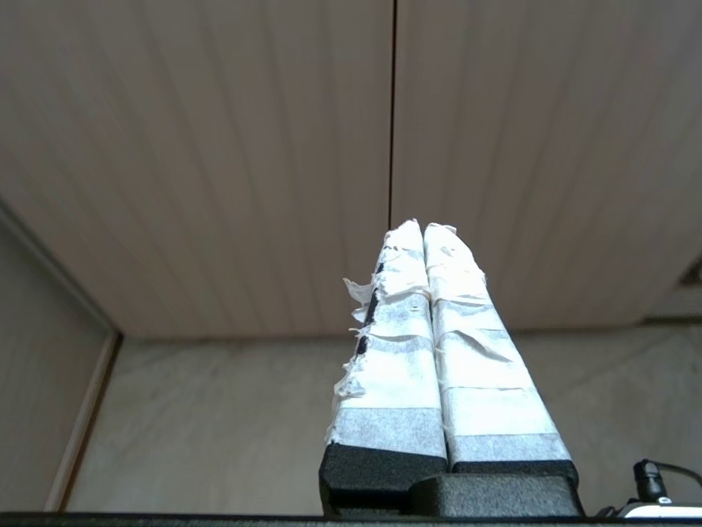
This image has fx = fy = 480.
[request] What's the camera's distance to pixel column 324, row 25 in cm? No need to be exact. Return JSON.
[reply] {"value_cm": 37}
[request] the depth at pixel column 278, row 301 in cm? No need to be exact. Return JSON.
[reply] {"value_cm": 70}
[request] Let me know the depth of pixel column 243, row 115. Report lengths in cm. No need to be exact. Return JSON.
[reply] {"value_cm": 44}
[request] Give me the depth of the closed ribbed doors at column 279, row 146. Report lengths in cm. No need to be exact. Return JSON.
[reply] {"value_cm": 46}
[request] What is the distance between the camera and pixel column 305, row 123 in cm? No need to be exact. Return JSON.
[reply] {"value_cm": 44}
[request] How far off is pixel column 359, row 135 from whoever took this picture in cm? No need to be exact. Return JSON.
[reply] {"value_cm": 45}
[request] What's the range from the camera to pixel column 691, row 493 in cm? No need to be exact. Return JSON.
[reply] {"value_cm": 65}
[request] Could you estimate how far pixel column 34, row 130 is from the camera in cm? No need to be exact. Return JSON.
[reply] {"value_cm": 46}
